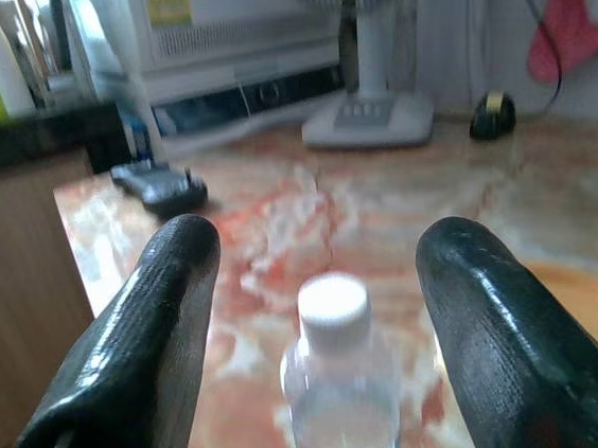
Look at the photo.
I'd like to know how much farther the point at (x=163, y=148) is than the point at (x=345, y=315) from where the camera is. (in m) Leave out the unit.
0.810
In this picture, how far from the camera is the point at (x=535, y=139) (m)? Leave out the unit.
0.719
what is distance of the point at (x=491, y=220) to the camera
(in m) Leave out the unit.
0.484
